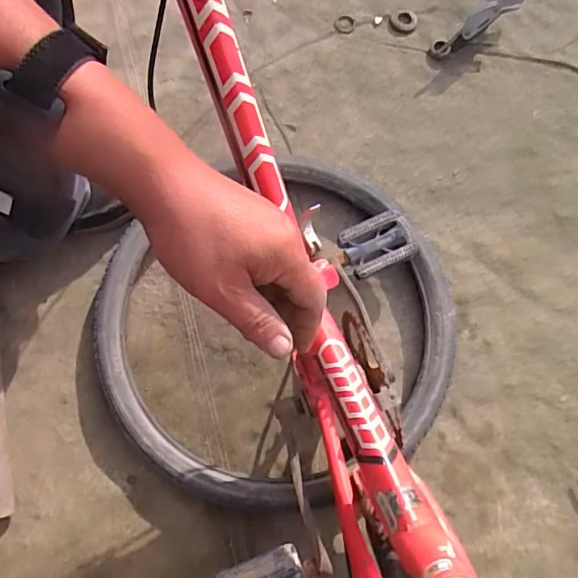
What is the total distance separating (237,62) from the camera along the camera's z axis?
42.0cm

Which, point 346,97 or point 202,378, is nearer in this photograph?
point 202,378

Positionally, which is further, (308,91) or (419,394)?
(308,91)

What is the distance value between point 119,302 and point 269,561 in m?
0.348

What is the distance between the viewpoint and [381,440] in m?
0.423

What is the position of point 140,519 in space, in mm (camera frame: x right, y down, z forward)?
(-186, 288, 671)

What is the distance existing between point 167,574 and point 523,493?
464 mm

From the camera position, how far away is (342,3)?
0.836m

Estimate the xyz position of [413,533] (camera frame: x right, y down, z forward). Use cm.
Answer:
(8.7, 17.1, 37.5)

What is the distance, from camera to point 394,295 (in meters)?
0.744

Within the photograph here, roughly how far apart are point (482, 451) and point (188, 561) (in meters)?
0.398

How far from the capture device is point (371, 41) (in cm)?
82.3

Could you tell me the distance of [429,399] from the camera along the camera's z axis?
676 millimetres

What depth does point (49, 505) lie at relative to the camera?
662mm

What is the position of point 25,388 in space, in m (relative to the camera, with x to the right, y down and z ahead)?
(-0.344, 0.130, 0.701)

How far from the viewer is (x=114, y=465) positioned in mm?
683

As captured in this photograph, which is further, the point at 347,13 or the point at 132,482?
the point at 347,13

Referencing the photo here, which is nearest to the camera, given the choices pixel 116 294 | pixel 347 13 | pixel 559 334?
pixel 116 294

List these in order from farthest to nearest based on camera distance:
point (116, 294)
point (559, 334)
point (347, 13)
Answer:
1. point (347, 13)
2. point (559, 334)
3. point (116, 294)

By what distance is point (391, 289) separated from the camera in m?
0.748

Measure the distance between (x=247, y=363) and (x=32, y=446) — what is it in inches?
11.43

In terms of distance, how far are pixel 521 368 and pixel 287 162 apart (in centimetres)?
42.7

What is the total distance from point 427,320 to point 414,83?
363 mm
